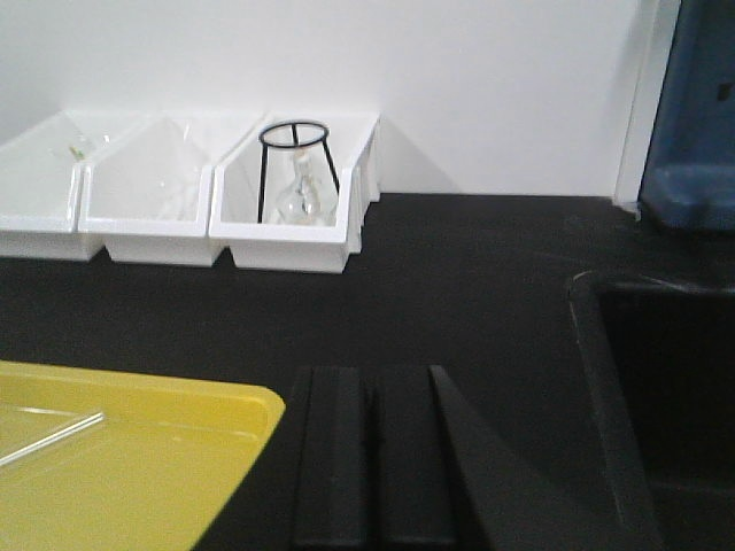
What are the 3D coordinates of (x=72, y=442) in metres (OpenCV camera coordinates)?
(-0.234, 0.146, 0.455)

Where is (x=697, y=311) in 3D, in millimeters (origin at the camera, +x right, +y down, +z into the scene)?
(327, 53, 574)

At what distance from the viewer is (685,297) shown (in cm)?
57.1

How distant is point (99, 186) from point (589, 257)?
562 mm

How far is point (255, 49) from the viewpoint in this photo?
2.411 feet

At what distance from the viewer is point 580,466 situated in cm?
40.7

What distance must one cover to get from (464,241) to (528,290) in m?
0.116

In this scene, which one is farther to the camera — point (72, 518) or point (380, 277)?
point (380, 277)

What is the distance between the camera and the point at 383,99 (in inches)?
29.19

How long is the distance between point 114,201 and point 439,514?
27.30 inches

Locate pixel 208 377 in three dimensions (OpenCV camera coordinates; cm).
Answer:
(-14.3, 10.6, 51.2)

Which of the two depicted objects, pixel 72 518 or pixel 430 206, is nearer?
pixel 72 518

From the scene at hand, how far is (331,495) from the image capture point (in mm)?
77

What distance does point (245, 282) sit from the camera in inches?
25.06

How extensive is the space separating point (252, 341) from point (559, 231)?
0.384 m

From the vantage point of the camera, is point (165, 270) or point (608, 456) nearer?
point (608, 456)

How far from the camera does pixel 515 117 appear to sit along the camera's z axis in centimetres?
72.4

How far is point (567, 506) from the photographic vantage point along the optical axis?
0.073m

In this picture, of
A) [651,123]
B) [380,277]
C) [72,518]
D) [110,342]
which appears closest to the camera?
[72,518]

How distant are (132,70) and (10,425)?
497mm

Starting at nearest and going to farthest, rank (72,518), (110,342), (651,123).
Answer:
(72,518) < (110,342) < (651,123)

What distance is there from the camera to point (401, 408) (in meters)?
0.100

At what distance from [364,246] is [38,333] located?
0.357 meters
